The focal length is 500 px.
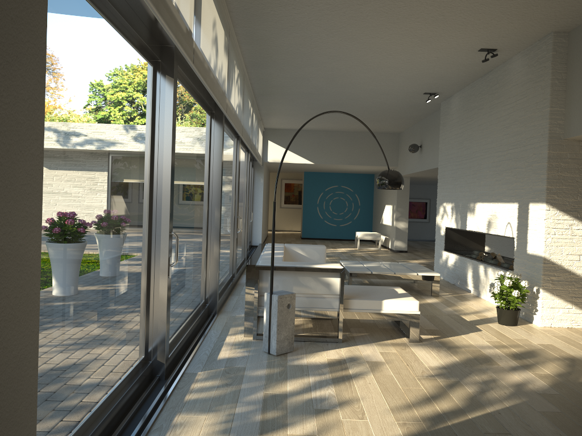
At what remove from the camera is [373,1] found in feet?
15.0

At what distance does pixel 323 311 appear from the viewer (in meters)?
4.43

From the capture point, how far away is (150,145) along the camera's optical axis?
328 centimetres

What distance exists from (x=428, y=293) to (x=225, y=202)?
3.14 m

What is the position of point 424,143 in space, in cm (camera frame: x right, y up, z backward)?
(278, 140, -1045)

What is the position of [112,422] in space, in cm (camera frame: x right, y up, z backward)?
(-92, -110, -261)

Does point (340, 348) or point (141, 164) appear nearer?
point (141, 164)

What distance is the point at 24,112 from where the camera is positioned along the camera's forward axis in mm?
1288

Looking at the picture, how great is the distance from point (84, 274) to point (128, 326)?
2.58ft

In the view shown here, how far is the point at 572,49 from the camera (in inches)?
201

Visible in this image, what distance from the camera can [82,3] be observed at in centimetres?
216

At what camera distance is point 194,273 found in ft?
15.1

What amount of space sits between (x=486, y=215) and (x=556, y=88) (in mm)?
2024

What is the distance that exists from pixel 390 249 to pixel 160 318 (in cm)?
1064

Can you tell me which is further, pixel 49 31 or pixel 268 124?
pixel 268 124

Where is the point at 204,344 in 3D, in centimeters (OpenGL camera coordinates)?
(-72, -110, -417)

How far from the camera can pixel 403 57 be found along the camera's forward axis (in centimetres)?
624

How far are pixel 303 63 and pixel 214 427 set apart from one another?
5.13 meters

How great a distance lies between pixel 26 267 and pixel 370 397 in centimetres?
240

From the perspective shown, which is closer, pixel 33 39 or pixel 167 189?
pixel 33 39

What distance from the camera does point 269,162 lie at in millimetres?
13029

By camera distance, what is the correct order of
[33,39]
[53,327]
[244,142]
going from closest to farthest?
[33,39] → [53,327] → [244,142]

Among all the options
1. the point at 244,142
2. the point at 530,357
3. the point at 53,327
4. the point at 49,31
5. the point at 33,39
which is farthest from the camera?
the point at 244,142
